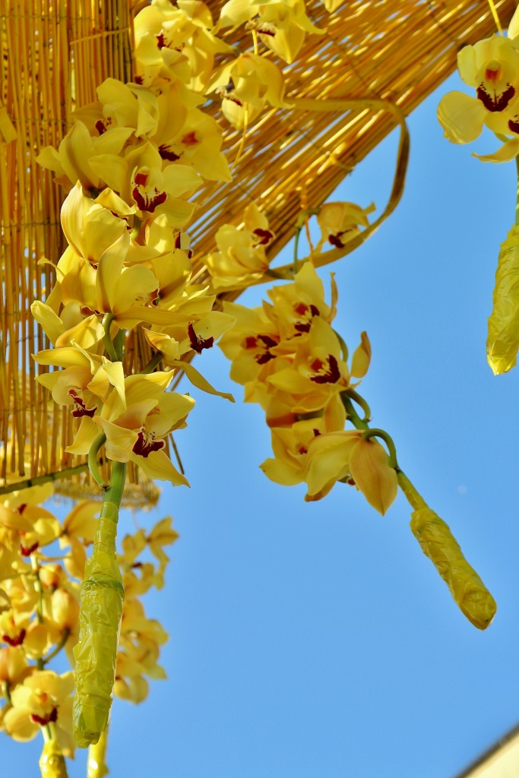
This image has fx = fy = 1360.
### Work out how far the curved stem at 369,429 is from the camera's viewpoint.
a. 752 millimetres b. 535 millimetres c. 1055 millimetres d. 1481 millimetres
c

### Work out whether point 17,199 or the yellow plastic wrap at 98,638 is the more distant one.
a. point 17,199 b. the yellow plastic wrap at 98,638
a

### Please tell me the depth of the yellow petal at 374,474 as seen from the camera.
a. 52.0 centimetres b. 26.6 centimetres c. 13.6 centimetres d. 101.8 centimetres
d

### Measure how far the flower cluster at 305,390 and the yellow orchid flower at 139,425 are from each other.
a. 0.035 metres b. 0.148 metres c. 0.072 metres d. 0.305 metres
d

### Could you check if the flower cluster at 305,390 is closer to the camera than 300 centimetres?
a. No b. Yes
b

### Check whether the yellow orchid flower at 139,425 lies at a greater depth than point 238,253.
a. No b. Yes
a

